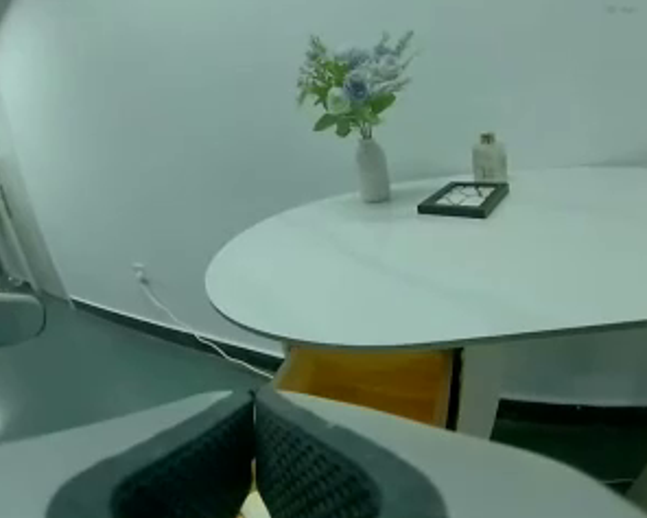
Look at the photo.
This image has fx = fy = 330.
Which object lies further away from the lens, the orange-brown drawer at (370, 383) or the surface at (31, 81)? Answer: Looking at the orange-brown drawer at (370, 383) and the surface at (31, 81), the one further back is the surface at (31, 81).
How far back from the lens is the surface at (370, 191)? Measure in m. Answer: The estimated depth of the surface at (370, 191) from the camera is 0.656 metres.
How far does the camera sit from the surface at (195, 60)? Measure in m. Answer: The camera is separated from the surface at (195, 60) by 0.867 metres.
